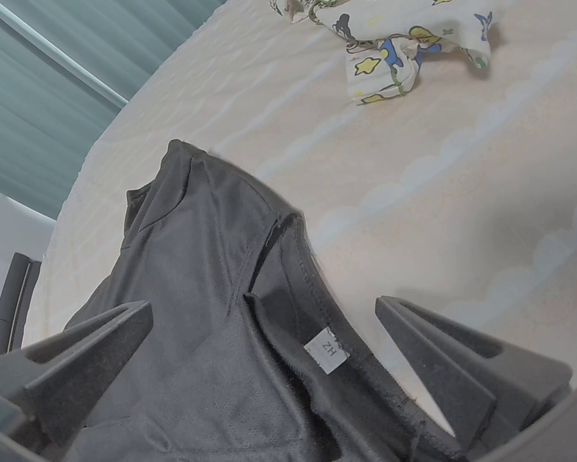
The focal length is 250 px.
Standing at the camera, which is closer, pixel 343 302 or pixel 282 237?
pixel 343 302

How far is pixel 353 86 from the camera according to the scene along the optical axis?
0.540ft

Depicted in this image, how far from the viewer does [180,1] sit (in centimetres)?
84.2

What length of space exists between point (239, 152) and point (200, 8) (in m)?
1.33

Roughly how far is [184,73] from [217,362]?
2.117ft

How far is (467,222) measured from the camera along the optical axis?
0.11m

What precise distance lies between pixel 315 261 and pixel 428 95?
135 mm

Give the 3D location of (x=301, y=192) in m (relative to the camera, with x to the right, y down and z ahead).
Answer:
(0.009, -0.027, 0.174)

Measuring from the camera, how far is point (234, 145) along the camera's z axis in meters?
0.24

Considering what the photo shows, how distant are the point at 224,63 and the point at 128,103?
889 mm

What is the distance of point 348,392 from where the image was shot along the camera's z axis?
11.2 centimetres

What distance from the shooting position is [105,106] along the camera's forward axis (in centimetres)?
117.9

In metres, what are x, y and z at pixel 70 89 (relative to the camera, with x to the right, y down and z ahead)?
(-1.356, -0.823, 0.995)

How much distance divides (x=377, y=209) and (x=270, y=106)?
0.17m

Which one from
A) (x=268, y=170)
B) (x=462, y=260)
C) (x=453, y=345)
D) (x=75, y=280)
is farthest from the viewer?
(x=75, y=280)

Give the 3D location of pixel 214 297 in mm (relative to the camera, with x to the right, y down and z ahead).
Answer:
(-51, 48, 171)

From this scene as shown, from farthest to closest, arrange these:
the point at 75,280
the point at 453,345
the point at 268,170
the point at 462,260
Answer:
the point at 75,280
the point at 268,170
the point at 462,260
the point at 453,345

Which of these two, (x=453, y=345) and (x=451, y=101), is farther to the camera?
(x=451, y=101)

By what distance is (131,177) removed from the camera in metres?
0.40

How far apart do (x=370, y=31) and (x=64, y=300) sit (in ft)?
2.23

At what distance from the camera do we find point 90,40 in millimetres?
821

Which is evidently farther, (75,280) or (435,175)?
(75,280)

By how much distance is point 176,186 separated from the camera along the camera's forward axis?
24.3 cm
